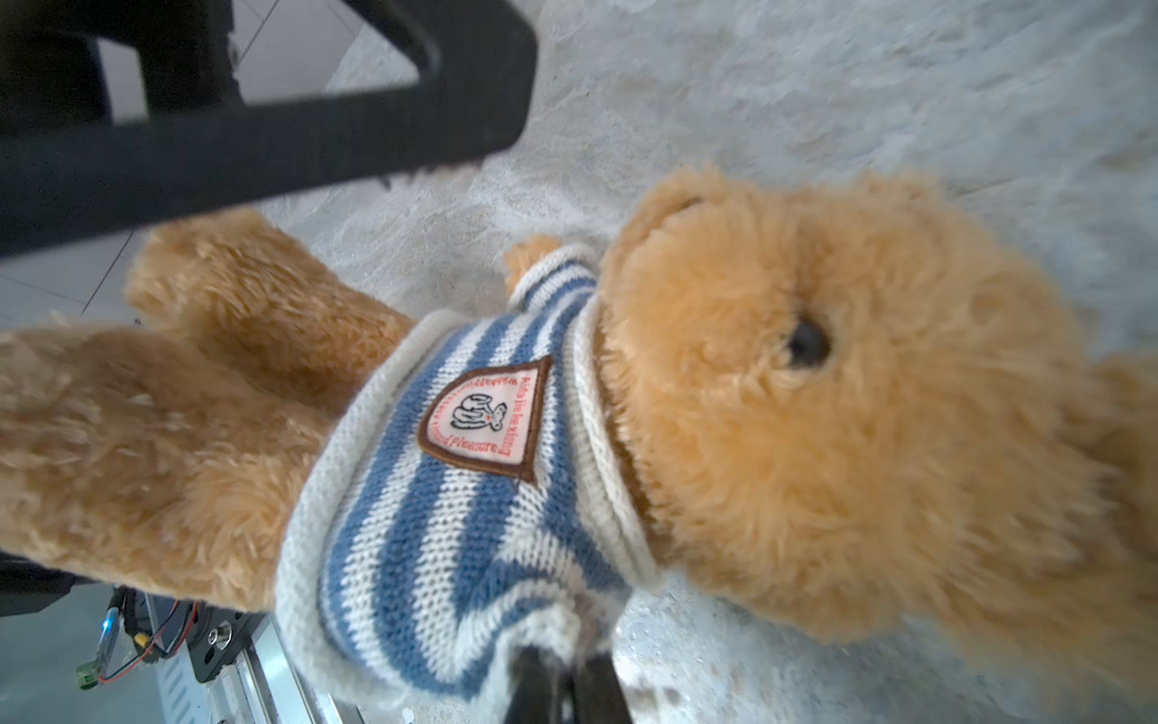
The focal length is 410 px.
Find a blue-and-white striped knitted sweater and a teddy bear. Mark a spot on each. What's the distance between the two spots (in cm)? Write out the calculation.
Blue-and-white striped knitted sweater: pixel (444, 564), depth ≈ 9.0 cm
Teddy bear: pixel (814, 411), depth ≈ 8.1 cm
Offset across the image ≈ 8.3 cm
Depth offset = 9.0 - 8.1 = 0.9 cm
Total distance = √(offset across the image² + depth offset²) = √(8.3² + 0.9²) = 8.3 cm
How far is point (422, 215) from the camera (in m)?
0.301
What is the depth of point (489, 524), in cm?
9.3
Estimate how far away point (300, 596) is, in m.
0.095
